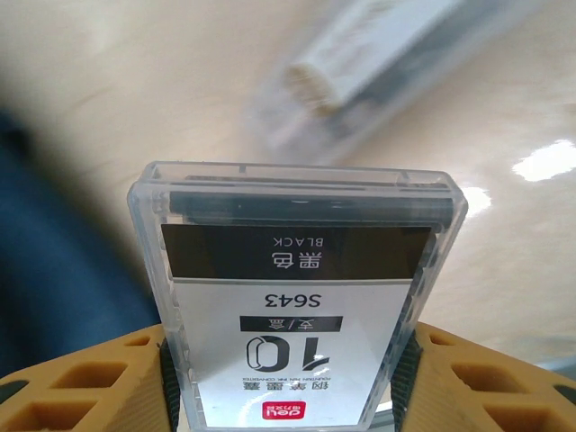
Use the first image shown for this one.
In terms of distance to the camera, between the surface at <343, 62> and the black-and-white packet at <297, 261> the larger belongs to the surface at <343, 62>.
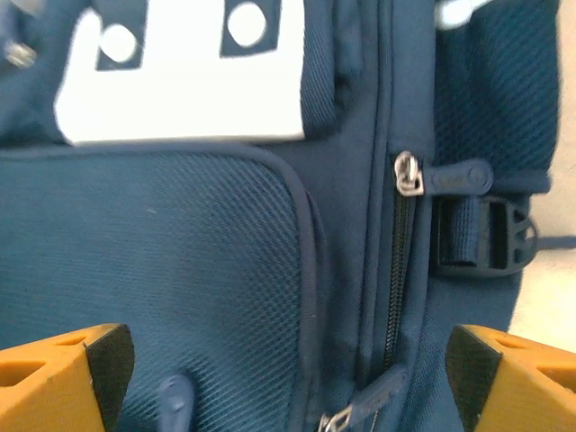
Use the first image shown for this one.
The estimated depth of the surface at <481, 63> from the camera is 0.127 metres.
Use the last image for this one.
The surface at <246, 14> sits 0.135 metres from the camera.
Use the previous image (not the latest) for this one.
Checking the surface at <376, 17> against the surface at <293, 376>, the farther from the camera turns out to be the surface at <376, 17>.
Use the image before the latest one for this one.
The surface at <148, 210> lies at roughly 0.058 metres from the camera.
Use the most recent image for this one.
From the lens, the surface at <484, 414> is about 0.078 metres away.
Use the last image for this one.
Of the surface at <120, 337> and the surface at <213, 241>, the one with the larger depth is the surface at <213, 241>.
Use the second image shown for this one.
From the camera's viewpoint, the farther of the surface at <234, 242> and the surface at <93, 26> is the surface at <93, 26>.
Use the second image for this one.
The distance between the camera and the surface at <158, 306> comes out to 0.124 metres.
